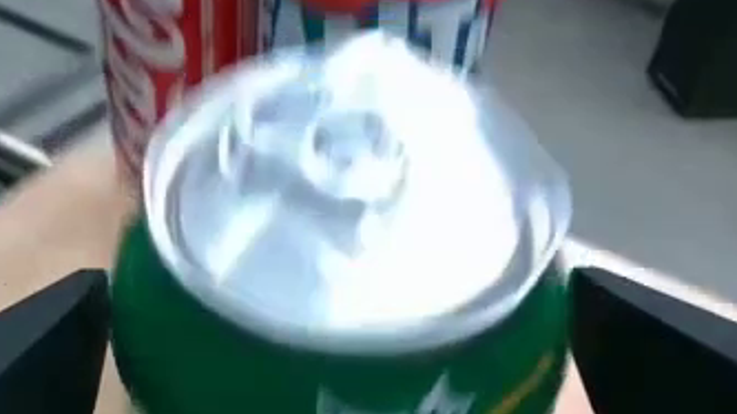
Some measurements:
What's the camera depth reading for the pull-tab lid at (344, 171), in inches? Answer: 3.3 inches.
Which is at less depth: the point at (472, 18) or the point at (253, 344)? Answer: The point at (253, 344).
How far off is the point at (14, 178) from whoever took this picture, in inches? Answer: 17.8 inches.
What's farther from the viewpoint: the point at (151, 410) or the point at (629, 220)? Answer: The point at (629, 220).
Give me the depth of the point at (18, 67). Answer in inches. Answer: 76.3 inches.
